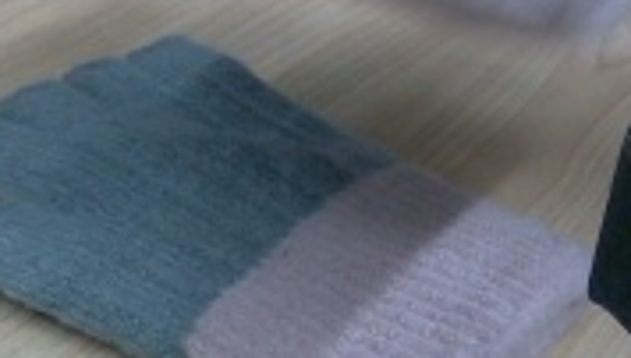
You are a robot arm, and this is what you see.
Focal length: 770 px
> quick q: the spot at 47,150 farther from cam than the spot at 398,90?
no
> Tell me the distance from the camera to the spot at 490,47. Answer in centimetres.
28.9 cm
> Let me check the distance from the spot at 143,264 to the spot at 47,150. Answer in centimetres.
5.3 cm
> What is the depth value of the spot at 93,58? Answer in centimetres.
26.0 cm
> The spot at 398,47 — depth? Answer in centimetres.
28.3 cm
> In this image, which is closer: the spot at 150,108 or the spot at 143,264?
the spot at 143,264
> How far off is the spot at 398,47 from the spot at 490,47? Answer in centimetres.
3.2 cm
